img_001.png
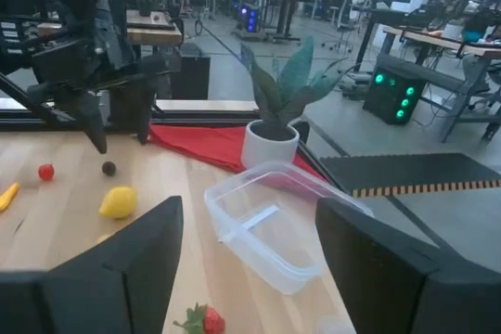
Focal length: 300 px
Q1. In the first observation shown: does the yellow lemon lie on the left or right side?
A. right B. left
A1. B

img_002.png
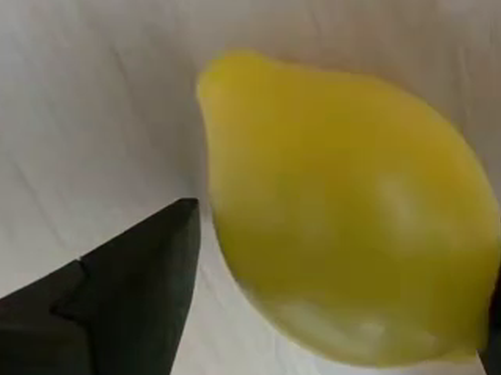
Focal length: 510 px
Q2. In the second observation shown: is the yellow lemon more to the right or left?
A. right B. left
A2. A

